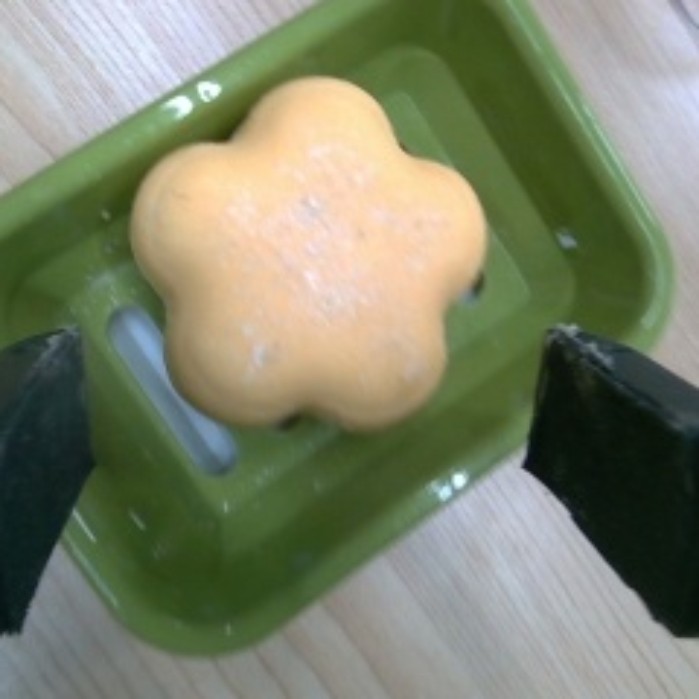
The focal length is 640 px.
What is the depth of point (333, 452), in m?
0.134
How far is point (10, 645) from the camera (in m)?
0.141
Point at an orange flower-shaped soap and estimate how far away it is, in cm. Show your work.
Location: (310, 269)
Edge pixels: (163, 363), (463, 177)
Apparent span = sqrt((463 - 163)^2 + (363 - 177)^2) = 353 px
True span: about 5.7 cm
Distance from the camera = focal length * true span / apparent span = 640 * 5.7 / 353 = 10.3 cm
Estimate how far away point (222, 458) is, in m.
0.136
